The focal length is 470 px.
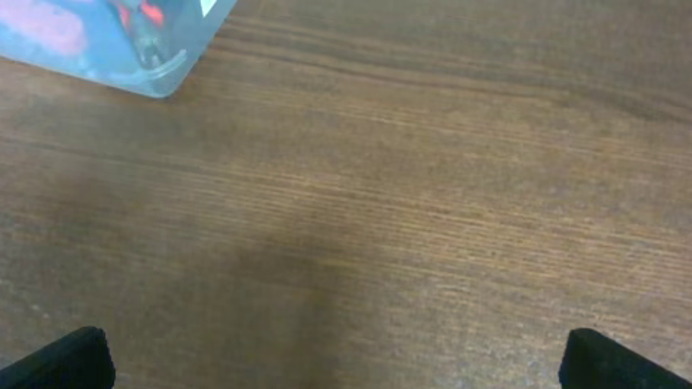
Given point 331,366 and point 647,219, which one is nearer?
point 331,366

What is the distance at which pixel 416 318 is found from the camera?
18.7 centimetres

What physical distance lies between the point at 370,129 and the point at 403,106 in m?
0.023

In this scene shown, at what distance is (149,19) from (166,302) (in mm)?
121

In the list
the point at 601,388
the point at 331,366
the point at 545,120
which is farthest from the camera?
the point at 545,120

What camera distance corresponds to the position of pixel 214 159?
0.712ft

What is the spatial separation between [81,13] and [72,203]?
82mm

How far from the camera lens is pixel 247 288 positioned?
189mm

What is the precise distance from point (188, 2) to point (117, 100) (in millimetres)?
61

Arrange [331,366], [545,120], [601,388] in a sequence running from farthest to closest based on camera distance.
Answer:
[545,120], [331,366], [601,388]

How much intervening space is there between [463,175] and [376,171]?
40 millimetres

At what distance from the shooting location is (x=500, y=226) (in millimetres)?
208

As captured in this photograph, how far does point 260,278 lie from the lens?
19.1cm

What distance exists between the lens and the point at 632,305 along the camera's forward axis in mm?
194

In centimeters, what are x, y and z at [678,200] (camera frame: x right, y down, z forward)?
(15.4, 0.3, 22.0)

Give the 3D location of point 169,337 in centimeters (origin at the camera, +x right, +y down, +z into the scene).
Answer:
(-6.7, 5.4, 17.8)

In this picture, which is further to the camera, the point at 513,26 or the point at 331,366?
the point at 513,26

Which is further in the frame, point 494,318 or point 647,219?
point 647,219

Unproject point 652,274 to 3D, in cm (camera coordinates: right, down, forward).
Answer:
(13.0, 3.4, 20.1)

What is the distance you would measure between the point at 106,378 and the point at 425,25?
23.8 centimetres

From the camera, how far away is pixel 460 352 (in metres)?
0.182

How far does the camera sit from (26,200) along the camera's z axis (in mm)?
202

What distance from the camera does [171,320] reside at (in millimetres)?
181
